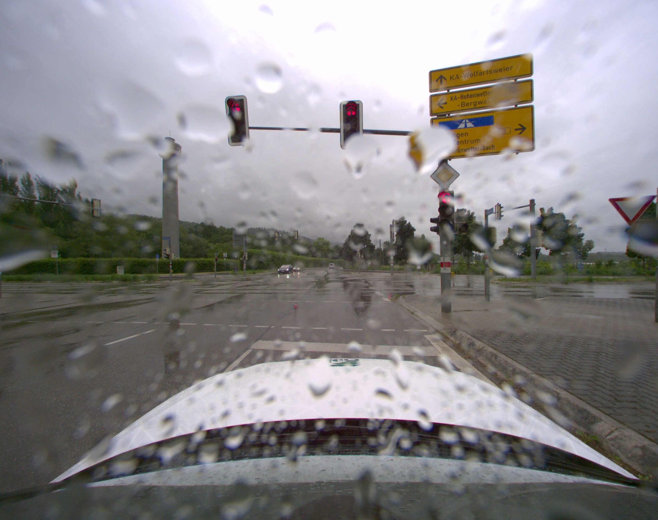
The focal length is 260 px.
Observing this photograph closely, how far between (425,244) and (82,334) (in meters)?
8.75

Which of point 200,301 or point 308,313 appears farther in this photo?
point 200,301

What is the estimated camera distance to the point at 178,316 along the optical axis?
25.3 feet

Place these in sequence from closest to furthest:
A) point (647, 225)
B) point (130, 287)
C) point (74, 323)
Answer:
point (74, 323) < point (130, 287) < point (647, 225)

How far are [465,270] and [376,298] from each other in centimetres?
3406

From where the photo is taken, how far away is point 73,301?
12175 mm

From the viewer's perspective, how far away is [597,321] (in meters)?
6.21

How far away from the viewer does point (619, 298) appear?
909cm

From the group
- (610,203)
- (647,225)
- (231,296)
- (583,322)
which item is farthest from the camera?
(647,225)

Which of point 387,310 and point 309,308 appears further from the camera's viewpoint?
point 309,308

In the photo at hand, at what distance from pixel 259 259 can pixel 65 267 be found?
28.5 meters

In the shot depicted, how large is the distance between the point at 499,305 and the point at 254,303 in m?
8.59

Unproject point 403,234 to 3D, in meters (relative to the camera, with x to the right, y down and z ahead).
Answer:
(12.90, -4.30, 44.69)

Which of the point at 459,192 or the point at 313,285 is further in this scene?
the point at 313,285

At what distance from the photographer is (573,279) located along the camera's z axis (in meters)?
16.4

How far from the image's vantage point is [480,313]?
23.5ft

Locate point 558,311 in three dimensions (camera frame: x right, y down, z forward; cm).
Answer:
(662, 147, 737)

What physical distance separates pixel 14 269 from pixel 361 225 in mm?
56382

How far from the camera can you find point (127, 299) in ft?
40.2

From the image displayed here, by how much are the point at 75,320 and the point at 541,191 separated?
13.5 meters

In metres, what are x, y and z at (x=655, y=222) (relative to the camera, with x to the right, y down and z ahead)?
(39.63, -4.52, 30.71)

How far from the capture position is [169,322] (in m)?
6.93

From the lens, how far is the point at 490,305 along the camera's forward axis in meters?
8.49
